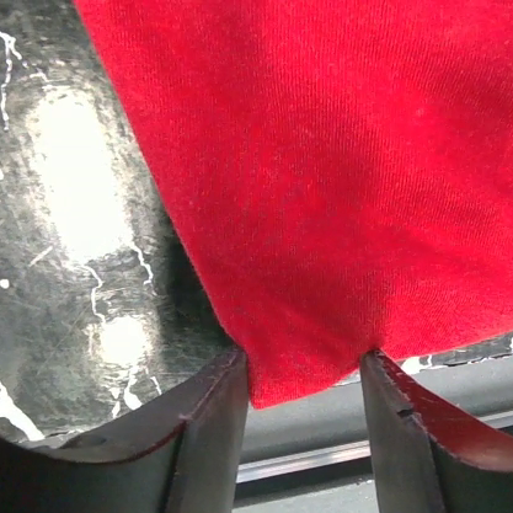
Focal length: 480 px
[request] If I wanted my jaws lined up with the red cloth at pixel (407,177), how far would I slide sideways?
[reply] Right by 0.027 m.
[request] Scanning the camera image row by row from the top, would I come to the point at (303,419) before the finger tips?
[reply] No.
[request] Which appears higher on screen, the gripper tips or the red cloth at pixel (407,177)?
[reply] The red cloth at pixel (407,177).
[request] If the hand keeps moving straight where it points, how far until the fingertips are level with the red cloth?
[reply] 0.022 m.
